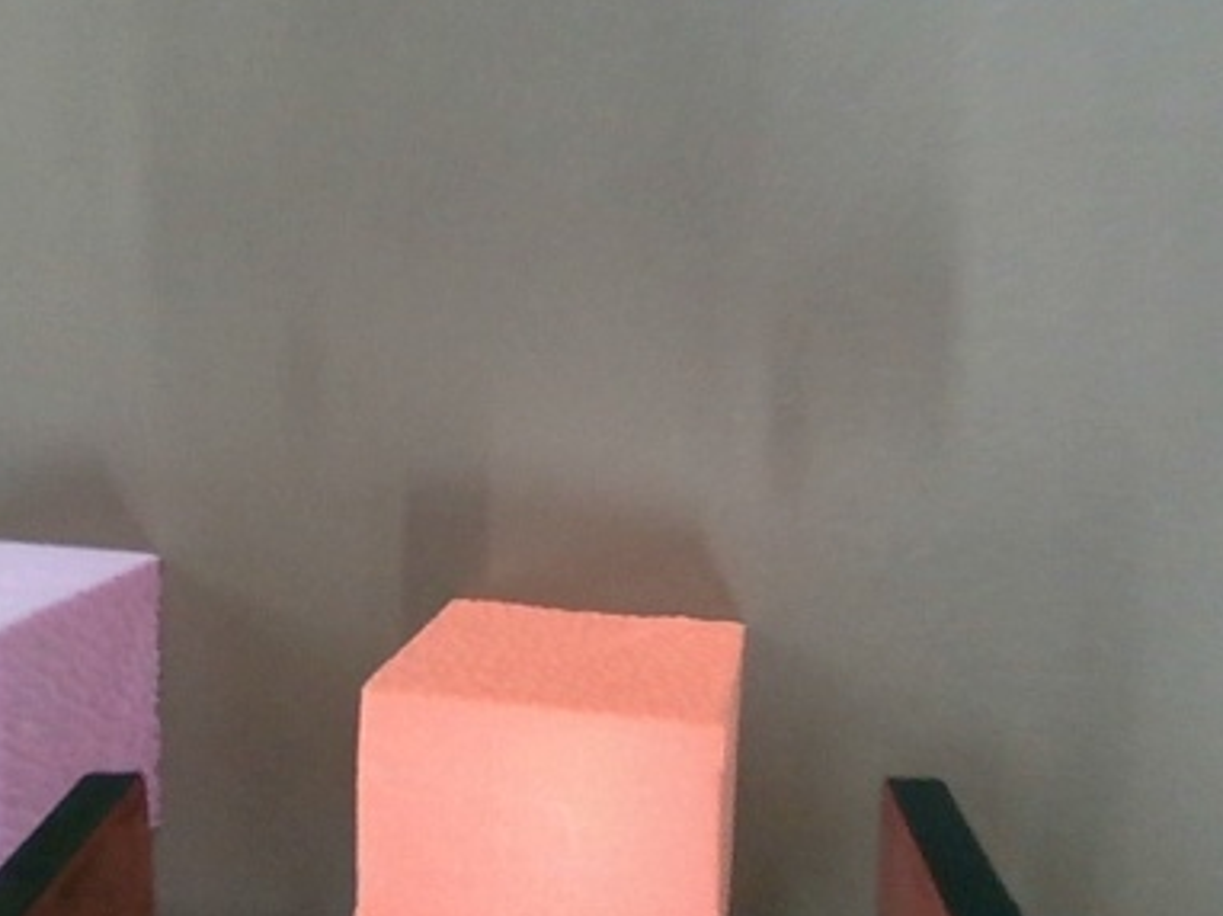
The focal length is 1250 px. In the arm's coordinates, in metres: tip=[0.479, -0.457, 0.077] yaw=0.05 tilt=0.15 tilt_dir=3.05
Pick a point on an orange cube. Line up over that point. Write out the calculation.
Orange cube: at (542, 840)
Spot straight below the gripper: (547, 777)
Offset right in the image ≈ 0.000 m
Offset up in the image ≈ -0.010 m
Image right, in the arm's axes = (cos(yaw), sin(yaw)) = (cos(0.05), sin(0.05)) = (0.999, 0.050)
Image up, in the arm's axes = (-sin(yaw), cos(yaw)) = (-0.050, 0.999)
Move = offset right × image right + offset up × image up = 0.000 × (0.999, 0.050) + (-0.010) × (-0.050, 0.999) = (0.001, -0.010) m
Goal = tip + move = (0.479, -0.457) + (0.001, -0.010) = (0.480, -0.467) m
Distance to move = √(0.001² + (-0.010)²) = 0.010 m
Lined up before the move (within 0.02 m)? 0.010 < 0.02, so yes
